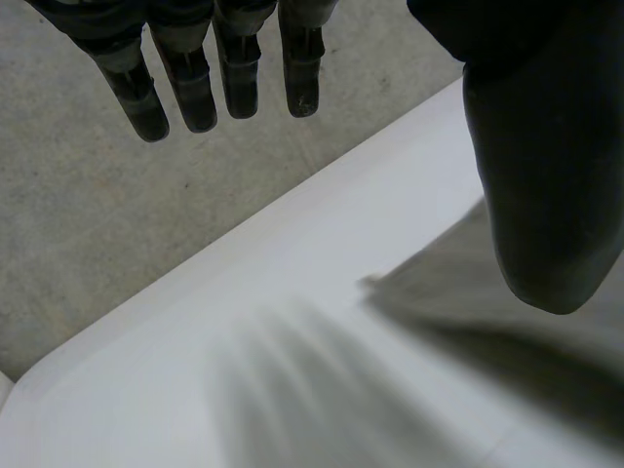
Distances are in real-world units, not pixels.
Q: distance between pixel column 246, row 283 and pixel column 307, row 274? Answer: Approx. 85 millimetres.
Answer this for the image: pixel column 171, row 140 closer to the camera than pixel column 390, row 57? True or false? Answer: True.
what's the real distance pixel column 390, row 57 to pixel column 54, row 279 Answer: Approx. 687 millimetres.
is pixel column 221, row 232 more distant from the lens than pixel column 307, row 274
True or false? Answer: True.
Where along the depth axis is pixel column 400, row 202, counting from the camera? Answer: Approx. 483 millimetres.
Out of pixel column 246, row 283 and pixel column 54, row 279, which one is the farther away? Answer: Pixel column 54, row 279.
